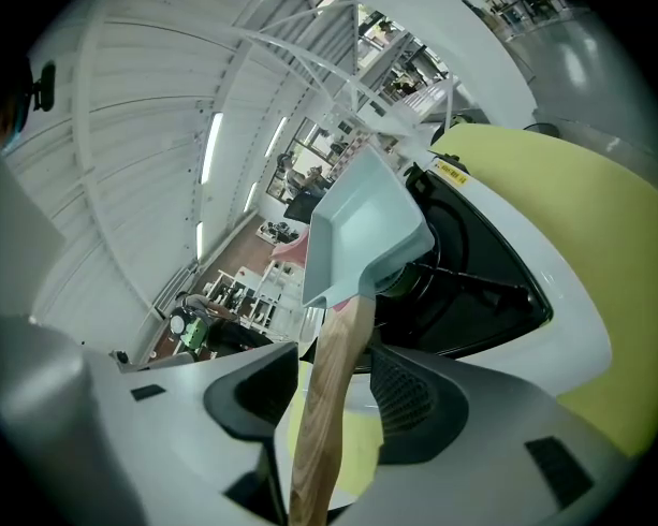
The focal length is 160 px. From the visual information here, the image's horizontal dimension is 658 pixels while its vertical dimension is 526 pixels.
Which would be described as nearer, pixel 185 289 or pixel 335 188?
pixel 335 188

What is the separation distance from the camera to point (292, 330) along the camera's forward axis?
8.363ft

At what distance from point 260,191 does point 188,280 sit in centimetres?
338.6

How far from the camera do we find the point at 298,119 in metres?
4.067

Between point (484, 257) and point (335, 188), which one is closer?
point (484, 257)

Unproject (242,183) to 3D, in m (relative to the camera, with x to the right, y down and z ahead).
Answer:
(-2.522, -2.318, 4.119)

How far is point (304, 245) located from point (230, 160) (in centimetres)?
299.2

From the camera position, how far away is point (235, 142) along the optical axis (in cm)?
274.6

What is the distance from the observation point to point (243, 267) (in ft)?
14.767

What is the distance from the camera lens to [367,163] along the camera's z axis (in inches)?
8.86

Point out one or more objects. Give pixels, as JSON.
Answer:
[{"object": "square pale blue frying pan", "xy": [360, 223]}]

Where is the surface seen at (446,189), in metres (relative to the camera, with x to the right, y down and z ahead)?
(0.123, -0.078, 0.140)

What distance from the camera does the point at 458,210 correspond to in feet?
0.384

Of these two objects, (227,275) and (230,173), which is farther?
(227,275)

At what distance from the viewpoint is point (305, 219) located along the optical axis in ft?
5.815

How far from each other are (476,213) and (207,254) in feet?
17.913

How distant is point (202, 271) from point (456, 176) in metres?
5.304

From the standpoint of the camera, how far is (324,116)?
3.789m
